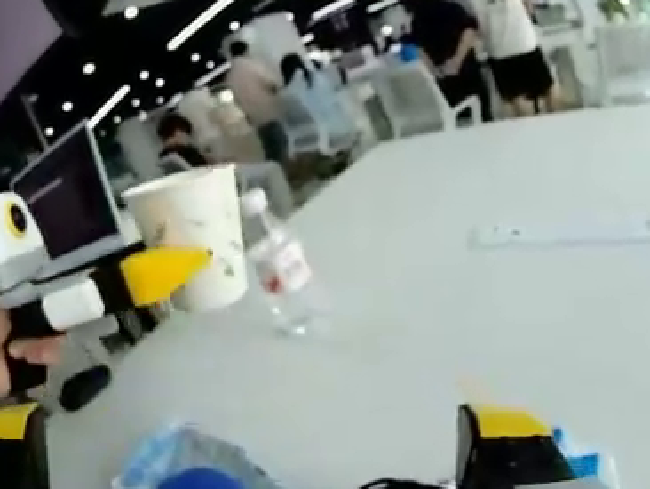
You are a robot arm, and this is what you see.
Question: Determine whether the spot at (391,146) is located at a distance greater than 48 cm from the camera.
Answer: yes

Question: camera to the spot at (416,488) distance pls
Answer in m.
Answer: approx. 0.180 m

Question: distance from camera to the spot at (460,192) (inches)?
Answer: approx. 24.7 in

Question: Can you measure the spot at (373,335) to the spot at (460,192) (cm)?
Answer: approx. 35.1 cm

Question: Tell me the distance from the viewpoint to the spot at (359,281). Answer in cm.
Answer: approx. 49.9 cm

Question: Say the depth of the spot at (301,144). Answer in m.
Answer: approx. 2.928 m

